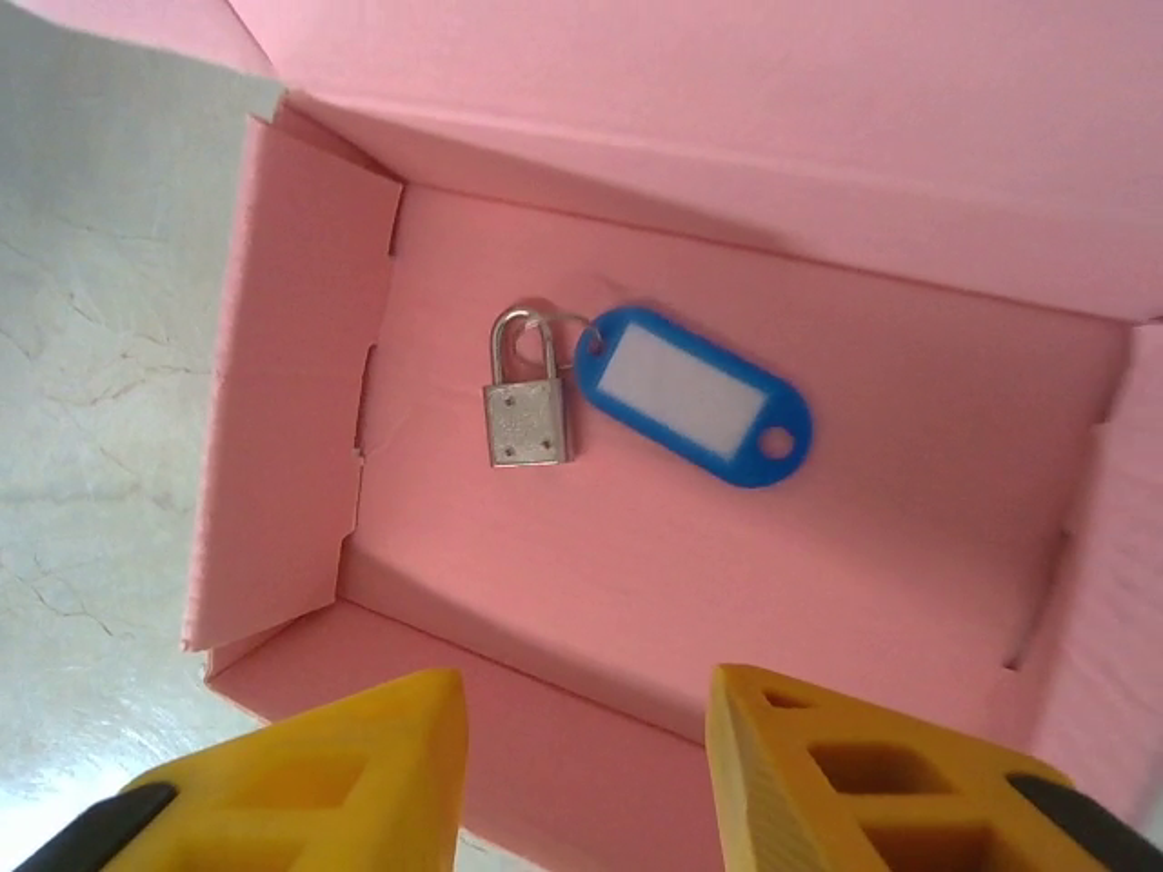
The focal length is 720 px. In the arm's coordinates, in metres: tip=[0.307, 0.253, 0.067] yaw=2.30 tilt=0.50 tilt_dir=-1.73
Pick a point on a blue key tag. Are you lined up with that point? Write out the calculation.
Blue key tag: at (651, 373)
Going straight down, the gripper lands at: (673, 587)
Error right in the picture ≈ -0.004 m
Error up in the picture ≈ 0.044 m
Picture right, in the arm's axes = (cos(yaw), sin(yaw)) = (cos(2.30), sin(2.30)) = (-0.666, 0.746)
Picture up, in the arm's axes = (-sin(yaw), cos(yaw)) = (-0.746, -0.666)
Move = error right × picture right + error up × picture up = -0.004 × (-0.666, 0.746) + 0.044 × (-0.746, -0.666) = (-0.030, -0.032) m
Target = tip + move = (0.307, 0.253) + (-0.030, -0.032) = (0.277, 0.221) m
Distance to move = √((-0.030)² + (-0.032)²) = 0.044 m
Lined up (within 0.02 m)? 0.044 ≥ 0.02, so no
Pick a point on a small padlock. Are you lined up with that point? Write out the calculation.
Small padlock: at (522, 409)
Going straight down, the gripper lands at: (673, 587)
Error right in the picture ≈ -0.030 m
Error up in the picture ≈ 0.037 m
Picture right, in the arm's axes = (cos(yaw), sin(yaw)) = (cos(2.30), sin(2.30)) = (-0.666, 0.746)
Picture up, in the arm's axes = (-sin(yaw), cos(yaw)) = (-0.746, -0.666)
Move = error right × picture right + error up × picture up = -0.030 × (-0.666, 0.746) + 0.037 × (-0.746, -0.666) = (-0.008, -0.047) m
Target = tip + move = (0.307, 0.253) + (-0.008, -0.047) = (0.299, 0.206) m
Distance to move = √((-0.008)² + (-0.047)²) = 0.048 m
Lined up (within 0.02 m)? 0.048 ≥ 0.02, so no
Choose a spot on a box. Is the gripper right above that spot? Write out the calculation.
Box: at (894, 198)
Going straight down, the gripper lands at: (673, 587)
Error right in the picture ≈ 0.038 m
Error up in the picture ≈ 0.067 m
Picture right, in the arm's axes = (cos(yaw), sin(yaw)) = (cos(2.30), sin(2.30)) = (-0.666, 0.746)
Picture up, in the arm's axes = (-sin(yaw), cos(yaw)) = (-0.746, -0.666)
Move = error right × picture right + error up × picture up = 0.038 × (-0.666, 0.746) + 0.067 × (-0.746, -0.666) = (-0.075, -0.016) m
Target = tip + move = (0.307, 0.253) + (-0.075, -0.016) = (0.232, 0.237) m
Distance to move = √((-0.075)² + (-0.016)²) = 0.077 m
Lined up (within 0.02 m)? 0.077 ≥ 0.02, so no
